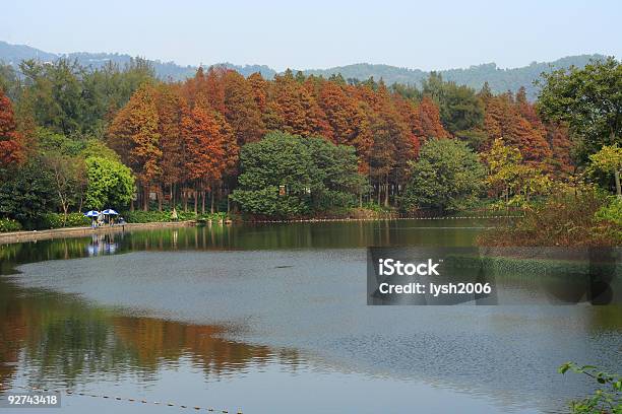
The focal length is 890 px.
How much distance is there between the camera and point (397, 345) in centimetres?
2053

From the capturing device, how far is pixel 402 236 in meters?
56.5

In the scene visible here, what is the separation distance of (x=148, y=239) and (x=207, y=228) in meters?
14.4

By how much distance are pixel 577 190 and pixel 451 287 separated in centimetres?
1156

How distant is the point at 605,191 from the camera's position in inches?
1523

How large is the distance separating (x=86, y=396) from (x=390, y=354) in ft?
21.7

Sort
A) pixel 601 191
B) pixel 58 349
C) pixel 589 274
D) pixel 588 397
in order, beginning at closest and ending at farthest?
pixel 588 397
pixel 58 349
pixel 589 274
pixel 601 191

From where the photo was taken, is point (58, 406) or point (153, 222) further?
point (153, 222)

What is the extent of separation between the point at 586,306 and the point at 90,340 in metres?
13.4

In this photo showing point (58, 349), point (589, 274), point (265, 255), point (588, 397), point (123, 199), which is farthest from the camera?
point (123, 199)

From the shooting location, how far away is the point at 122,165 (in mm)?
75875

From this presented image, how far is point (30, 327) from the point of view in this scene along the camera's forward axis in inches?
947

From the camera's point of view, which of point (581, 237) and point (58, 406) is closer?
point (58, 406)

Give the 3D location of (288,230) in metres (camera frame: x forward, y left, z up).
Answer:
(68.25, 1.75, -1.82)

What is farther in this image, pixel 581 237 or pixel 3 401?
pixel 581 237

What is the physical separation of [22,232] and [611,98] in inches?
1552

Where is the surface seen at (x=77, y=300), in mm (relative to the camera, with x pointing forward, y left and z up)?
(29453, 7690, -3100)

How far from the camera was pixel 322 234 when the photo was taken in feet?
203

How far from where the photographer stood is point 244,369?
60.6ft

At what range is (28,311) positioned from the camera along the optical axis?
27219mm

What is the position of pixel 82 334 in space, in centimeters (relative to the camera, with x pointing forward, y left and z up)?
(2283, 583, -326)

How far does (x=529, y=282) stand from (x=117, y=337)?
14.4 m

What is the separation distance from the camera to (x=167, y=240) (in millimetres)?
58375
